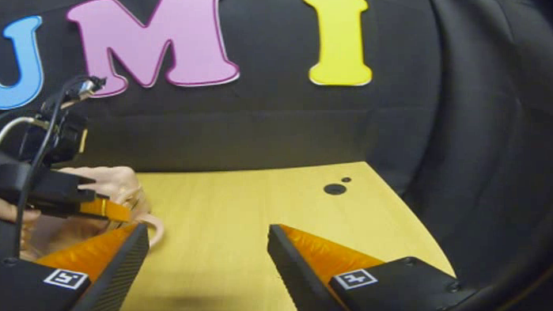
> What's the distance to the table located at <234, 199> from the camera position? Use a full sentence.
The distance from the camera to the table located at <234, 199> comes out to 52.0 centimetres.
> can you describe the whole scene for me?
a pale wooden table sits in front of a black fabric backdrop with big blue, pink and yellow letters on it. two black and orange gripper fingers with square markers stick in from the bottom. on the left there's a hand next to some black gear with cables, and the rest of the table is mostly empty.
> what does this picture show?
a gripper's two jaws reach over a light wooden tabletop, with a hand and another device on the left and colorful letters on a black cloth behind.
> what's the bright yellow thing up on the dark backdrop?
it's a big letter i.
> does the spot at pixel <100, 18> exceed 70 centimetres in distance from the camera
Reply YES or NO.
NO
